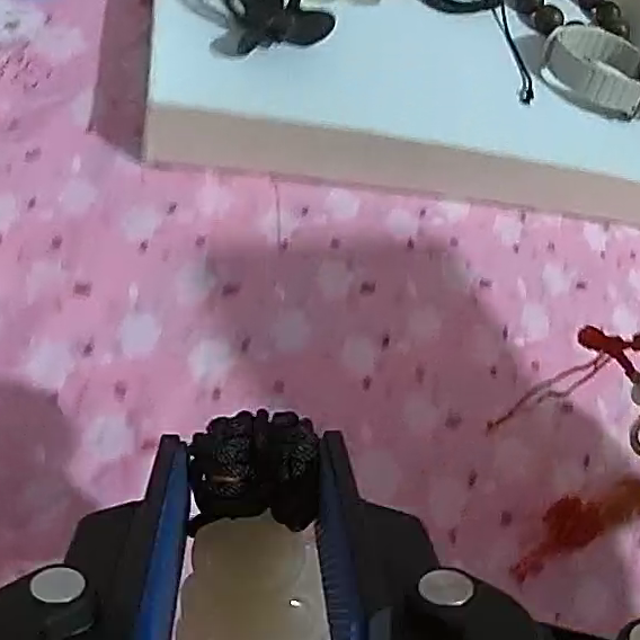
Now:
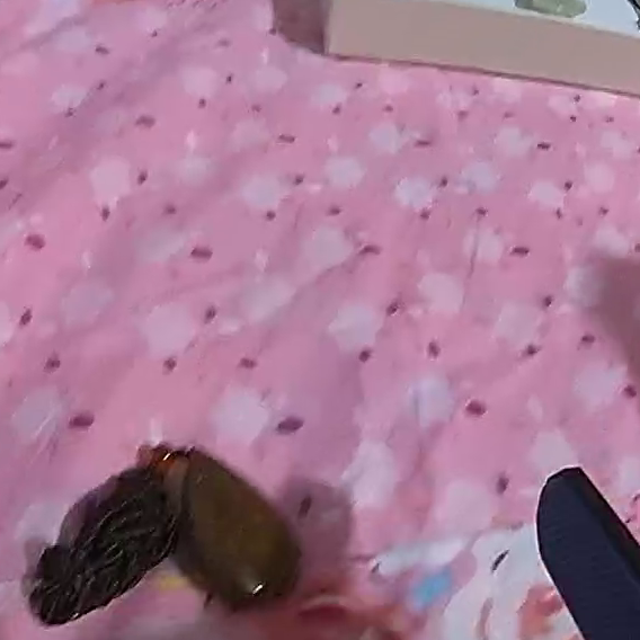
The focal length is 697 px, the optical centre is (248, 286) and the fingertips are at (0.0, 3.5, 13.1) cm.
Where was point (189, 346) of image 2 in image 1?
out of view
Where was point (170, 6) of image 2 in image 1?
out of view
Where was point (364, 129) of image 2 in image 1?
[170, 271]
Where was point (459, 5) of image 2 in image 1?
[294, 117]
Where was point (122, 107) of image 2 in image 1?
out of view
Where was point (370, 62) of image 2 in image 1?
[192, 172]
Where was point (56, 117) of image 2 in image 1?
out of view
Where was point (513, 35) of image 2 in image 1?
[355, 147]
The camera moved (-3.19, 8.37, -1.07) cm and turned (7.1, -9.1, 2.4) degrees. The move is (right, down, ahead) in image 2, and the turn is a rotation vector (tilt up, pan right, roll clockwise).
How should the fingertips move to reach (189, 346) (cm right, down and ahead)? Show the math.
Match in image 1: out of view, so can't triangulate
Estimated depth: about 18.4 cm
Right of the camera = (x - centre x) * depth / focal length = (189 - 248) * 18.4 / 697 = -1.6 cm
Down from the camera = (y - centre y) * depth / focal length = (346 - 286) * 18.4 / 697 = 1.6 cm
From the fingertips = (right, down, depth) - fingertips = (-1.6, 1.6, 18.4) - (0.0, 3.5, 13.1) = (-1.6, -1.9, 5.3) cm
If I closed now, would that point be between the fingertips? no
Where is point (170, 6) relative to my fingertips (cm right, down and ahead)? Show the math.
Match in image 1: out of view, so can't triangulate
Estimated depth: about 29.8 cm
Right of the camera: about -3.5 cm
Down from the camera: about -12.8 cm
From the fingertips = (right, down, depth) - fingertips = (-3.5, -12.8, 29.8) - (0.0, 3.5, 13.1) = (-3.5, -16.3, 16.7) cm
If I closed now, would that point be between the fingertips? no
